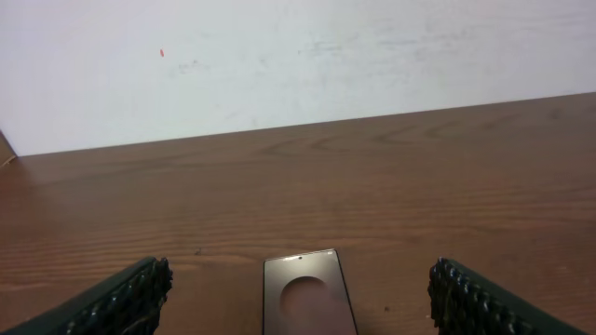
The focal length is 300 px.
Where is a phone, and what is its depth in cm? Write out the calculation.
Pixel: (307, 307)
Endpoints: (264, 292), (347, 292)
Span in the image = 347 - 264 = 83 px
Real span ≈ 7.8 cm
Distance = focal length * real span / span in the image = 300 * 7.8 / 83 = 28.2 cm
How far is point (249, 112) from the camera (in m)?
0.597
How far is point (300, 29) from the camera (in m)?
0.527
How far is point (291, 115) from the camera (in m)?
0.607
